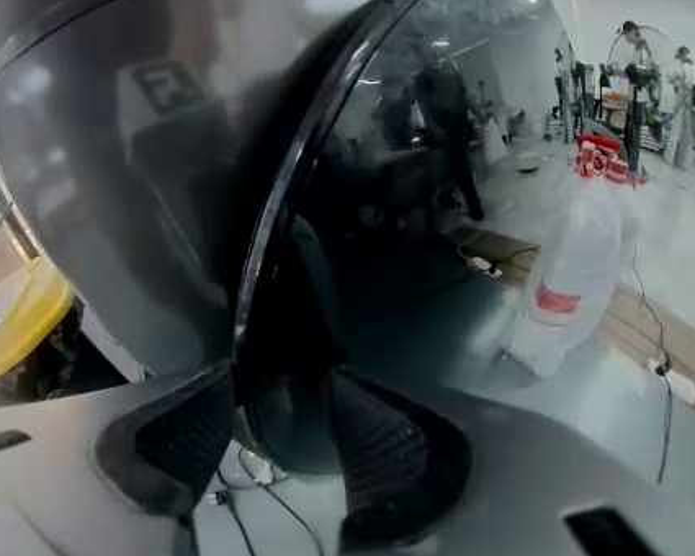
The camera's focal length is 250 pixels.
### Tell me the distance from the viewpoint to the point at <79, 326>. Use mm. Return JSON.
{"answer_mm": 246}

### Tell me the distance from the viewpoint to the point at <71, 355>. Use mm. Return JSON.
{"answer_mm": 214}

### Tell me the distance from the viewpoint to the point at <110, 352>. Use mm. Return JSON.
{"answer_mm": 322}

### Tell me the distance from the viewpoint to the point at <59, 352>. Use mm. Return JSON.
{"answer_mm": 197}

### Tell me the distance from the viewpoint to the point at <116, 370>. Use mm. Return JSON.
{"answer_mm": 325}

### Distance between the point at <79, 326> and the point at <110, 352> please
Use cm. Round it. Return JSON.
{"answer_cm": 10}

